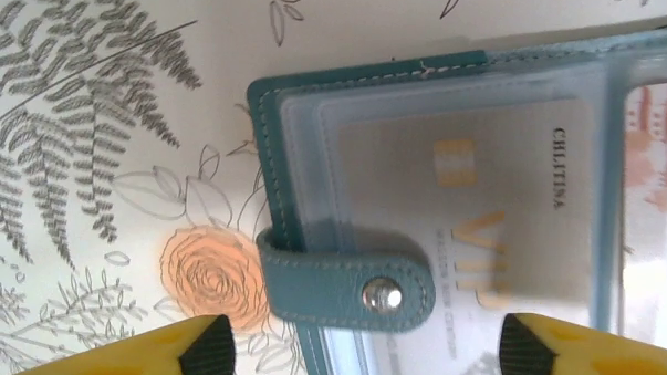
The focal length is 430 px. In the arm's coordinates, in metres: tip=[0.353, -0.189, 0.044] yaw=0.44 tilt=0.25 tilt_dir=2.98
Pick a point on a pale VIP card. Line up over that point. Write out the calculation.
Pale VIP card: pixel (487, 219)
Spot straight below the gripper: (374, 304)
Offset right in the image: about 0.025 m
Offset up in the image: about 0.021 m
Image right, in the arm's axes = (cos(yaw), sin(yaw)) = (cos(0.44), sin(0.44)) = (0.905, 0.426)
Image up, in the arm's axes = (-sin(yaw), cos(yaw)) = (-0.426, 0.905)
Move = offset right * image right + offset up * image up = 0.025 * (0.905, 0.426) + 0.021 * (-0.426, 0.905) = (0.014, 0.030) m
Target = tip + move = (0.353, -0.189) + (0.014, 0.030) = (0.367, -0.159) m
Length of the move = sqrt(0.014^2 + 0.030^2) = 0.033 m
Lined up to begin with (within 0.02 m)? 0.033 >= 0.02, so no
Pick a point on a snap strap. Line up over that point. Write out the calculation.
Snap strap: pixel (348, 292)
Spot straight below the gripper: (374, 304)
Offset right in the image: about -0.006 m
Offset up in the image: about 0.002 m
Image right, in the arm's axes = (cos(yaw), sin(yaw)) = (cos(0.44), sin(0.44)) = (0.905, 0.426)
Image up, in the arm's axes = (-sin(yaw), cos(yaw)) = (-0.426, 0.905)
Move = offset right * image right + offset up * image up = -0.006 * (0.905, 0.426) + 0.002 * (-0.426, 0.905) = (-0.006, -0.001) m
Target = tip + move = (0.353, -0.189) + (-0.006, -0.001) = (0.347, -0.190) m
Length of the move = sqrt((-0.006)^2 + (-0.001)^2) = 0.006 m
Lined up to begin with (within 0.02 m)? 0.006 < 0.02, so yes
